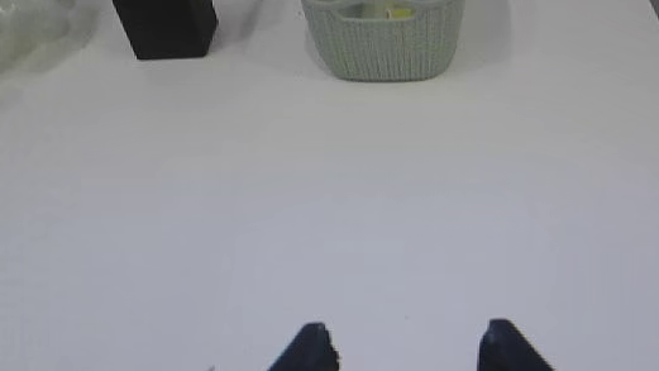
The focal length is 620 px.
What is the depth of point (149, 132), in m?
0.58
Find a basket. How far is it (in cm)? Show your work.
Location: (409, 48)
Endpoints: (302, 5), (463, 5)
Apparent size = 463 - 302 = 161 px
Actual size ≈ 14.4 cm
Depth = focal length × actual size / apparent size = 620 × 14.4 / 161 = 55.5 cm
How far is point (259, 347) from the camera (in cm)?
41.9
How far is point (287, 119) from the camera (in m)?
0.58
